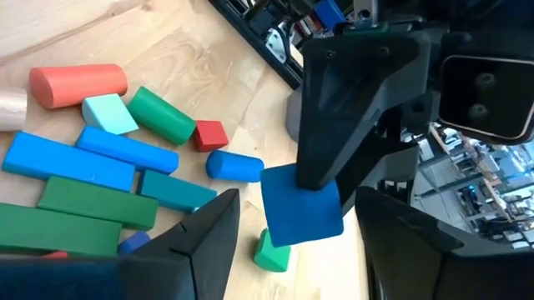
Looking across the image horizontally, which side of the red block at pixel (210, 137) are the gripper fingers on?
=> right
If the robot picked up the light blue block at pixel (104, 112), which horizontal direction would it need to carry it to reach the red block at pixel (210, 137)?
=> right
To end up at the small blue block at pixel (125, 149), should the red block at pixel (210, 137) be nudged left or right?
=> left
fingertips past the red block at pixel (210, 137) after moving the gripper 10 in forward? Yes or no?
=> yes
